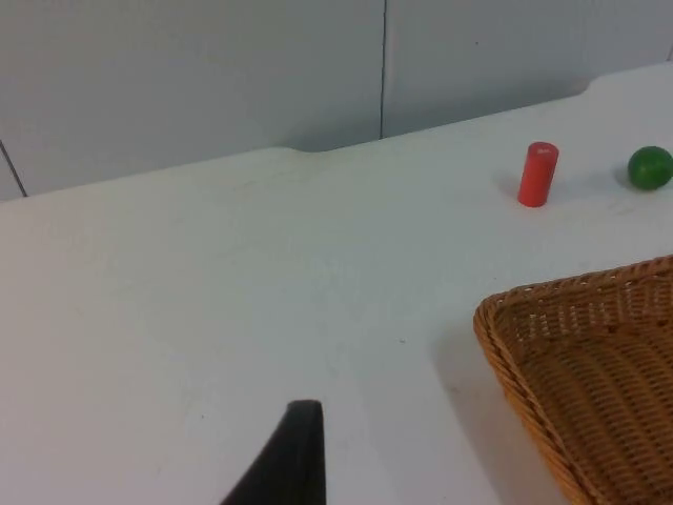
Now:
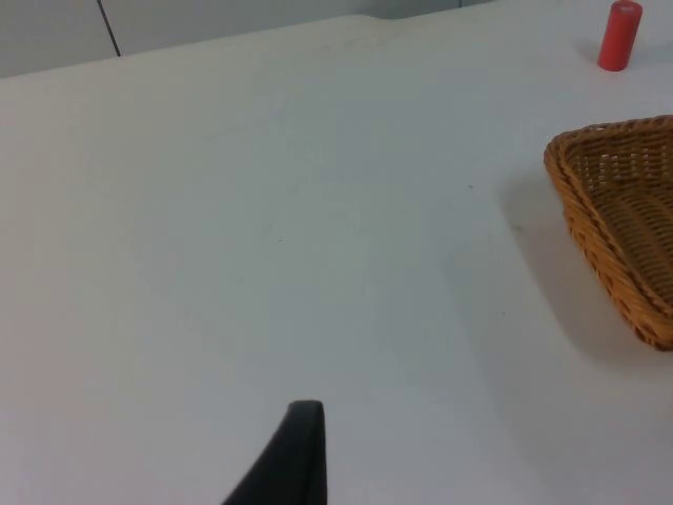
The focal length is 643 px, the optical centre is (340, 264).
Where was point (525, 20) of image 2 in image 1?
[445, 152]
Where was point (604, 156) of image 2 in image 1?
[532, 316]
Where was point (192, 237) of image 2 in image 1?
[104, 419]
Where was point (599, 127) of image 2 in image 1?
[527, 288]
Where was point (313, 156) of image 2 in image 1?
[237, 311]
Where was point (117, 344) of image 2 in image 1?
out of view
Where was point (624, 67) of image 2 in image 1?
[543, 203]
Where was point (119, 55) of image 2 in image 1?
[24, 195]
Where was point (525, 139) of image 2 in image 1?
[453, 285]
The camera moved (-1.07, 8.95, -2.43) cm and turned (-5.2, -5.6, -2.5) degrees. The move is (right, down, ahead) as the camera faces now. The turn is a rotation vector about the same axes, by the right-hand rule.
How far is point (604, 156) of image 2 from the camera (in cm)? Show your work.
In image 1: (532, 316)
Lens distortion: small
With the camera's turn undone = (532, 316) rotated by (5.2, 5.6, 2.5) degrees = (601, 268)
Disparity in y = 268 − 156 = 112 px
Pixels from centre = 268 − 264 = 4 px
Depth = (focal length × move down − pixels from centre × move ahead) ÷ disparity = (643 × 8.95 − 4 × (-2.43)) ÷ 112 = (5754.85 − (-9.72)) ÷ 112 = 5764.57 ÷ 112 = 51.5 cm
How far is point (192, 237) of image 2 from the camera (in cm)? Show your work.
In image 1: (104, 419)
Lens distortion: small
With the camera's turn undone = (104, 419) rotated by (5.2, 5.6, 2.5) degrees = (171, 346)
Disparity in y = 346 − 237 = 109 px
Pixels from centre = 346 − 264 = 82 px
Depth = (focal length × move down − pixels from centre × move ahead) ÷ disparity = (643 × 8.95 − 82 × (-2.43)) ÷ 109 = (5754.85 − (-199.26)) ÷ 109 = 5954.11 ÷ 109 = 54.6 cm
